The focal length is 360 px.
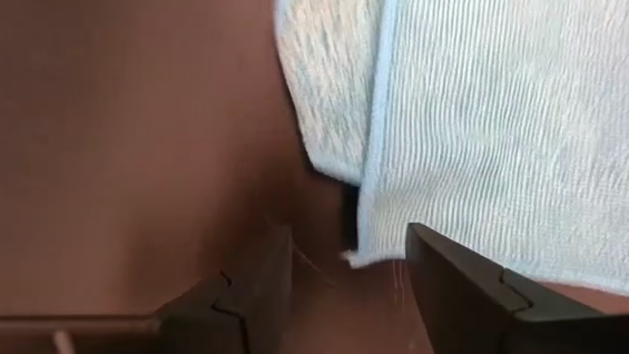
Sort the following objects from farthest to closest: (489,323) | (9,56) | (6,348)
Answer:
(9,56)
(489,323)
(6,348)

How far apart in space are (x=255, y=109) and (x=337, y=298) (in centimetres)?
7.5

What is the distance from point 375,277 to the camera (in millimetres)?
134

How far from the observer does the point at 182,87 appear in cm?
12.7

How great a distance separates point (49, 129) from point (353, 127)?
0.10m

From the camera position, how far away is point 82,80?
123 millimetres

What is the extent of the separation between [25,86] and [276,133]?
3.36 inches

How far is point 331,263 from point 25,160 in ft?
0.36

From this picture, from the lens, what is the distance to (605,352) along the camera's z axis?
4.1cm

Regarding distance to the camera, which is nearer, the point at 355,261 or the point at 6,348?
the point at 6,348

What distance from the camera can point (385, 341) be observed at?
13.3 centimetres

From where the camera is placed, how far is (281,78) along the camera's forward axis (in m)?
0.13

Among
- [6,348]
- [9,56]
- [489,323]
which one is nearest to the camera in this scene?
[6,348]

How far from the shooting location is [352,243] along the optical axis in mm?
133

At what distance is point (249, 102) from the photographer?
0.427 ft

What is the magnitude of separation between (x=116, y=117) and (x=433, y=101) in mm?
111

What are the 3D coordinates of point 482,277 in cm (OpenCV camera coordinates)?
(3.3, 2.0, 7.0)

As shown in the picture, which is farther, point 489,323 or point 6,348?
point 489,323

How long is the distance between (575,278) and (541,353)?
10.9 cm

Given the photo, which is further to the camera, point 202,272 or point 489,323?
point 202,272

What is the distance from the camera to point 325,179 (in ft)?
0.43

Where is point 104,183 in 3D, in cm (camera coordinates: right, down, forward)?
(-7.2, 0.2, 12.3)

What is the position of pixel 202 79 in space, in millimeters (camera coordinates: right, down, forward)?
(-40, -35, 128)
